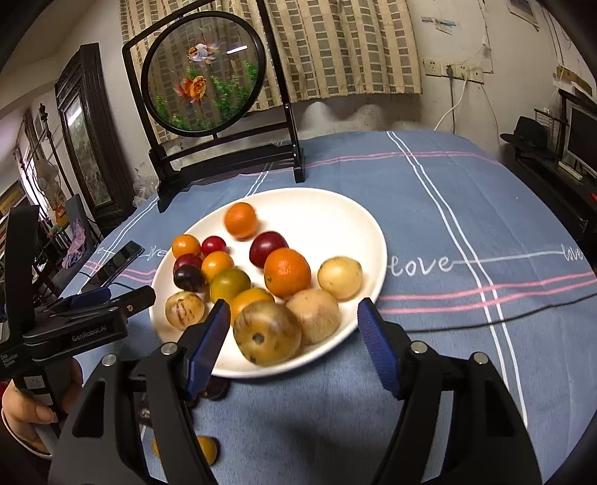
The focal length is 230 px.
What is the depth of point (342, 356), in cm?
15.7
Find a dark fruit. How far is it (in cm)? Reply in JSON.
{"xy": [266, 243], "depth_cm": 21.9}
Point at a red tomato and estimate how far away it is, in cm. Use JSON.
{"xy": [214, 243], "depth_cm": 26.2}
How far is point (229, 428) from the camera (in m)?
0.124
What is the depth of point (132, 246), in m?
0.364
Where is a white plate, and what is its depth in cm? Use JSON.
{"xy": [324, 224], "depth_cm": 27.3}
